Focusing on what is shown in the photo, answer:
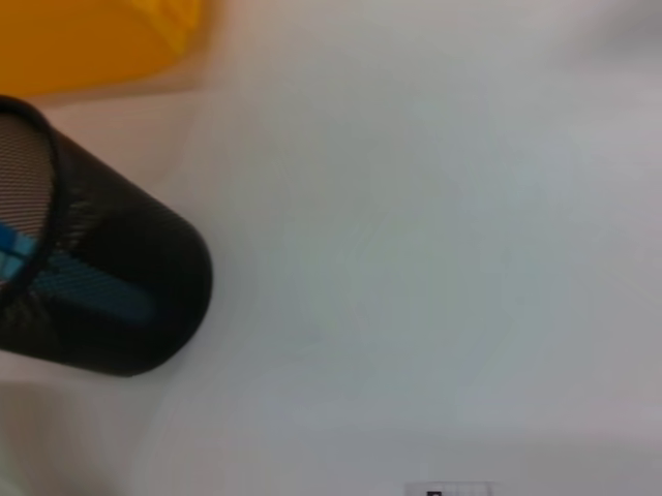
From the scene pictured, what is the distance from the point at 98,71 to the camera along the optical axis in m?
0.311

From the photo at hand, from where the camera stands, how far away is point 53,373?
274 millimetres

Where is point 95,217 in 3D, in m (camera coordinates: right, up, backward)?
(-0.073, 0.010, -0.201)

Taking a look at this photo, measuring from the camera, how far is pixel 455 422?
0.211 metres

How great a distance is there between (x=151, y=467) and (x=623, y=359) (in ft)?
0.563

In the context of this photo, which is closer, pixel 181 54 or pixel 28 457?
pixel 28 457

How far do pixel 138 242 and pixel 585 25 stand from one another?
0.189 m

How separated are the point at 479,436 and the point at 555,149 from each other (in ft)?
0.350

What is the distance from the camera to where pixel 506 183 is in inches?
9.20

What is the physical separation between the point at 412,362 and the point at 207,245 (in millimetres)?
104

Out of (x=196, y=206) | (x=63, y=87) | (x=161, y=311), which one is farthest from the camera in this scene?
(x=63, y=87)

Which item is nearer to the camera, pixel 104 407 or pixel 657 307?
pixel 657 307

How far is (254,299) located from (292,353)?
0.095 ft

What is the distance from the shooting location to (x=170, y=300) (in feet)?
0.783

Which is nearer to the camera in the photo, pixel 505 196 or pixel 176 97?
pixel 505 196

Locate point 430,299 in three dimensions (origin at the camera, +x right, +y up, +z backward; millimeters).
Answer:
(38, -18, -228)

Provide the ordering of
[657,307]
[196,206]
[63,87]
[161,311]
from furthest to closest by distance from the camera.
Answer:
[63,87]
[196,206]
[161,311]
[657,307]

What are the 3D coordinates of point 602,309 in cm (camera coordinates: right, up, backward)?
(9.1, -1.9, -20.9)

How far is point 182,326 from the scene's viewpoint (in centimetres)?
25.0

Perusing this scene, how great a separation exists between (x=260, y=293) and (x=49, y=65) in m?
0.163

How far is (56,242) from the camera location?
188 mm

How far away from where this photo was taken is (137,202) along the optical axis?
227 millimetres

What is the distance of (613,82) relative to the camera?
234 mm
